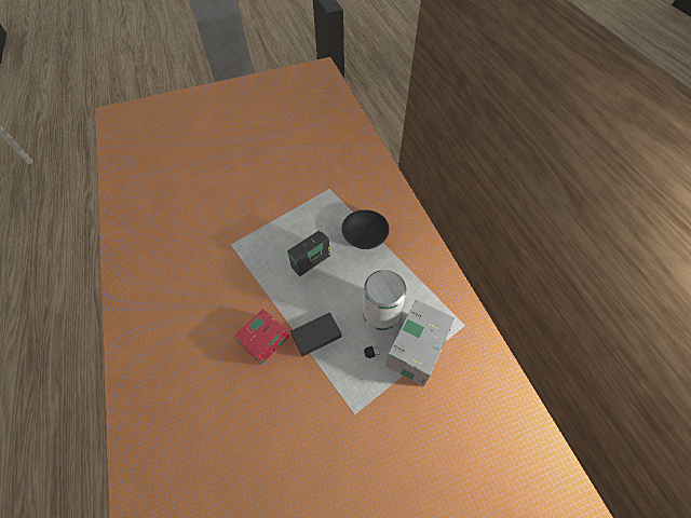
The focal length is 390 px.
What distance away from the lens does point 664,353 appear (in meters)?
0.783

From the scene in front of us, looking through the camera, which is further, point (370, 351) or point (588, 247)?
point (588, 247)

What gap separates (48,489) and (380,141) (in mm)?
1391

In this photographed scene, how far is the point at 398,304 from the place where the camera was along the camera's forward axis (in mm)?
682

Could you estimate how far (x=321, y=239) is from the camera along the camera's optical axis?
0.800 meters

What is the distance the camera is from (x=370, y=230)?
34.94 inches

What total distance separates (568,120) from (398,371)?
635 millimetres

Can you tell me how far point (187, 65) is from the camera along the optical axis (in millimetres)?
2325

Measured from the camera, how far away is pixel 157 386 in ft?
2.333

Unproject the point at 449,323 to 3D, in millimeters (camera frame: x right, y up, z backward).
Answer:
(184, -113, -696)

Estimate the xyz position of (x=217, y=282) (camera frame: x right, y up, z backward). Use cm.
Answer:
(-26.8, -4.9, -82.6)

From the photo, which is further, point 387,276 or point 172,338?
point 172,338

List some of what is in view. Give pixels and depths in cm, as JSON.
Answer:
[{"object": "bowl", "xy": [365, 229], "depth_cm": 88.9}, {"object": "can", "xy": [383, 299], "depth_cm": 67.6}, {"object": "box", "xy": [315, 334], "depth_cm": 73.9}]

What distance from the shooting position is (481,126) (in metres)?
1.134

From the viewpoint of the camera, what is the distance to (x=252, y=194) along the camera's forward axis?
3.136 ft

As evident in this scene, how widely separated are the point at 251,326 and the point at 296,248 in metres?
0.174

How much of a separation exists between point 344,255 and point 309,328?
0.192 m

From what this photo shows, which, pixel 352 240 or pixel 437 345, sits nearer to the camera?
pixel 437 345
